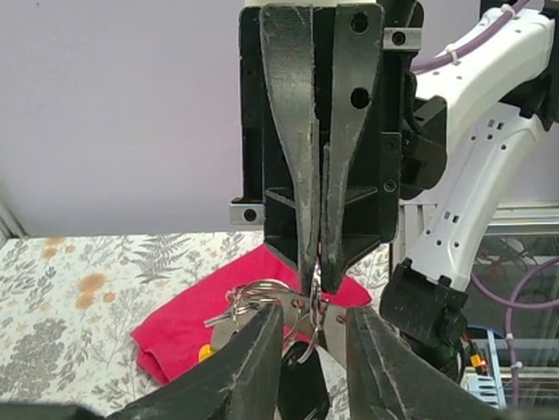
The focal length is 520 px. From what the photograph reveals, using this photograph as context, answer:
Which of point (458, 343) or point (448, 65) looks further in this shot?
point (458, 343)

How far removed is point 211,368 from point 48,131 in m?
0.891

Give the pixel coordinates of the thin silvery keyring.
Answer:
(317,305)

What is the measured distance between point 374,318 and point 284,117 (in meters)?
0.097

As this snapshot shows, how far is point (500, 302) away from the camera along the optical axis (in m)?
0.664

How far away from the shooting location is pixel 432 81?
1.302 feet

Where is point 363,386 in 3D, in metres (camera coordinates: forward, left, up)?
(0.095, -0.016, -0.034)

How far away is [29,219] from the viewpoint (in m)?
1.019

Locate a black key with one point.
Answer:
(304, 394)

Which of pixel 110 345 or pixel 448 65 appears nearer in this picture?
pixel 448 65

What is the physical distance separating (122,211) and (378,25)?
0.834 m

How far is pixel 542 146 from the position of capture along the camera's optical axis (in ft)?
2.463

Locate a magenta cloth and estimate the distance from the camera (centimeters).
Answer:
(182, 331), 68.7 centimeters

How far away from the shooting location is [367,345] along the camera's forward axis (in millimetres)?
106

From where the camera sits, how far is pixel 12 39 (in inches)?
31.58

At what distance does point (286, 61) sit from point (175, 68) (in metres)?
0.617

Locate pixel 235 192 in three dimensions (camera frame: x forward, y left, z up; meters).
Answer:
(0.904, 0.075, 0.028)

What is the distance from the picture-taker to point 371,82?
0.200 meters

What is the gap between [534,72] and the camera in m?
0.457

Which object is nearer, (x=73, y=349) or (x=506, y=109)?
(x=506, y=109)
